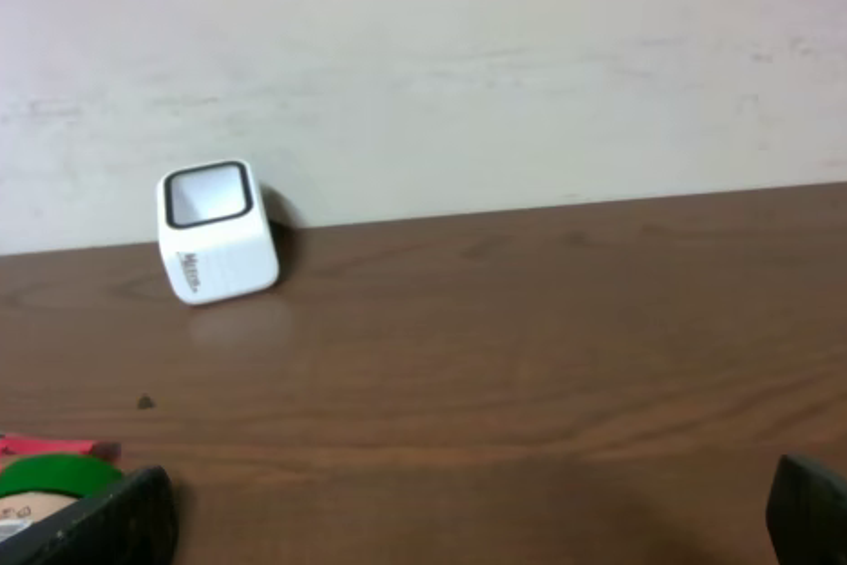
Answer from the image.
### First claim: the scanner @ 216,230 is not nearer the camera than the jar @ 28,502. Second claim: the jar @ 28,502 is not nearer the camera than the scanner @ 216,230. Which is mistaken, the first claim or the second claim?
the second claim

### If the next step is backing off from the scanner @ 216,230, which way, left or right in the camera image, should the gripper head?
right

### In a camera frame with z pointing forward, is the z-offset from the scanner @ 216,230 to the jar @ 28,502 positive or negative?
negative

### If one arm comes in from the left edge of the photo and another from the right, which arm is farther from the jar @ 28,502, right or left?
right

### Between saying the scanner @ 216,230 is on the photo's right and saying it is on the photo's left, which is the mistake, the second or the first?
the first

